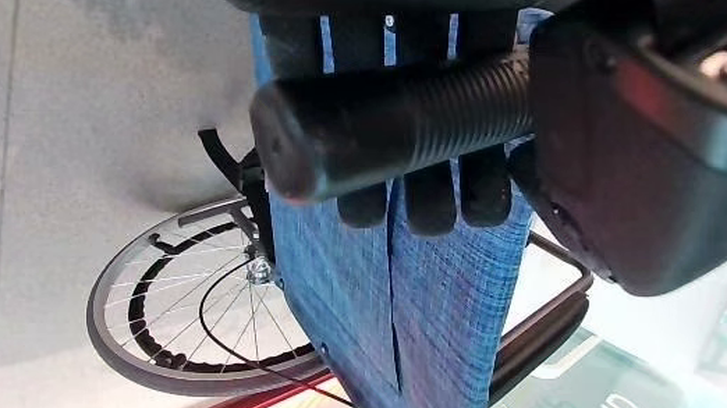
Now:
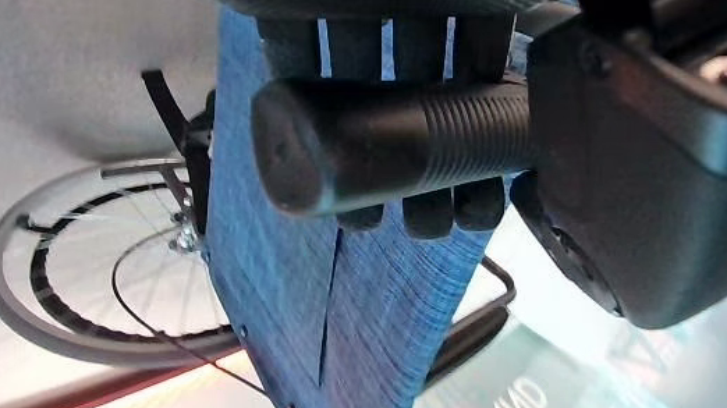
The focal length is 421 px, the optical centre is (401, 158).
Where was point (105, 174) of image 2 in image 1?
[181, 222]
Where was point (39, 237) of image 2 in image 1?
[134, 285]
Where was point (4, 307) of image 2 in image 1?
[108, 351]
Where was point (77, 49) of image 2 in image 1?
[147, 116]
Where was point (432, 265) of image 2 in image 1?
[479, 252]
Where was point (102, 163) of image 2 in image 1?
[178, 213]
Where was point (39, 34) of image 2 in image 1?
[115, 108]
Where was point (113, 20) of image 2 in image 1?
[174, 85]
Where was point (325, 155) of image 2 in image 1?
moved
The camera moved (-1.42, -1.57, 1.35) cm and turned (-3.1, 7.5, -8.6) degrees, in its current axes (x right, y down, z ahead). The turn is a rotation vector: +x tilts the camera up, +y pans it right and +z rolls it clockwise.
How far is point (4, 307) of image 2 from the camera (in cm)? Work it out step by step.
Same point in image 1: (108, 351)
Lens distortion: small
Without the rotation = (108, 351) rotated by (3.1, -7.5, 8.6) degrees = (-2, 290)
Shift in y = 290 - 307 = -17 px
Pixels from centre = 290 - 158 = 132 px
Depth = (focal length · move down - pixels from centre · move ahead) / shift = (421 · (-1.57) - 132 · 1.35) / (-17) = (-660.97 - 178.2) / (-17) = -839.17 / (-17) = 49.4 cm
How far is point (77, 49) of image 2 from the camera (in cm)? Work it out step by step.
Same point in image 1: (147, 116)
Lens distortion: small
Without the rotation = (147, 116) rotated by (3.1, -7.5, 8.6) degrees = (74, 42)
Shift in y = 42 - 49 = -7 px, too small to triangulate
Estimated depth ≈ 67.4 cm
